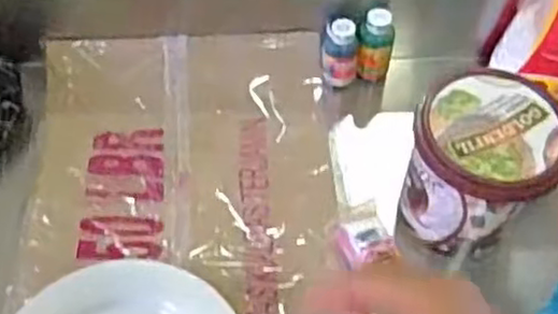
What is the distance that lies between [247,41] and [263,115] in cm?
8.1

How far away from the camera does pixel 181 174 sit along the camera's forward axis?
0.686 m

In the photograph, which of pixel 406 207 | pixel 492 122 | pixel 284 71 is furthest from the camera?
pixel 284 71

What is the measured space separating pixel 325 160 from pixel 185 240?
0.487 ft

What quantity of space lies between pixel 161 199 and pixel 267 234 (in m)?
0.105

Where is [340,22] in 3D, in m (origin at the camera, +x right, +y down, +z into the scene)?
(0.061, -0.134, 0.715)

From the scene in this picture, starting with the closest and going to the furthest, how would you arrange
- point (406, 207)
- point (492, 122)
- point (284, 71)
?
point (492, 122) → point (406, 207) → point (284, 71)

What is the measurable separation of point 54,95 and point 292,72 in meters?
0.237

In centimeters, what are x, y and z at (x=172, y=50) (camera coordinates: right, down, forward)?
(-10.8, -10.8, 73.7)

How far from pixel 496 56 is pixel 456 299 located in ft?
1.577

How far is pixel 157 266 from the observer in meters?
0.600

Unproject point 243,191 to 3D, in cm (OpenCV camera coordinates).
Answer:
(-3.3, 3.2, 67.1)

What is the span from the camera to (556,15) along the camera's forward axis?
662 mm

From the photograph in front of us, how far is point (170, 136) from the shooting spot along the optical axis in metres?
0.704

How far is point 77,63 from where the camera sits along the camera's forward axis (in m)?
0.734

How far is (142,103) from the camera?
2.355 feet

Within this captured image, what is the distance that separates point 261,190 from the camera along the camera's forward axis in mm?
670

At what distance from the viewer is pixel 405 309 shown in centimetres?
32.4

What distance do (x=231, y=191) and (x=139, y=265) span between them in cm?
11.6

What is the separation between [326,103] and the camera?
739 millimetres

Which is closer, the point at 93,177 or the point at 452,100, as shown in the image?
the point at 452,100

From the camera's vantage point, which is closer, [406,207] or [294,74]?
[406,207]

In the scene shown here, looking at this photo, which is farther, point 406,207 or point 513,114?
point 406,207
